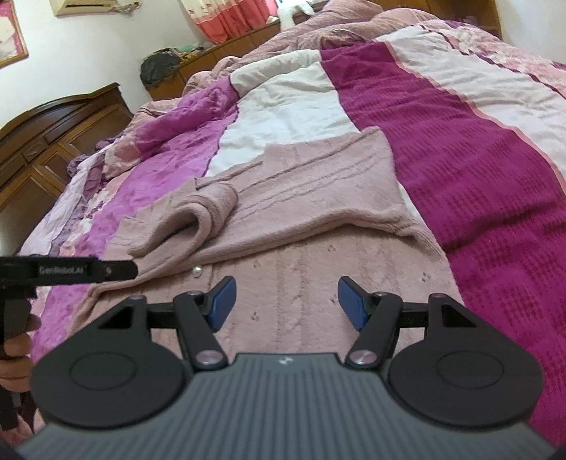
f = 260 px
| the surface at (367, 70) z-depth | 0.537 m |
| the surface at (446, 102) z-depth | 0.323 m |
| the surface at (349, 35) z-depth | 0.685 m |
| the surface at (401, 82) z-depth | 0.433 m |
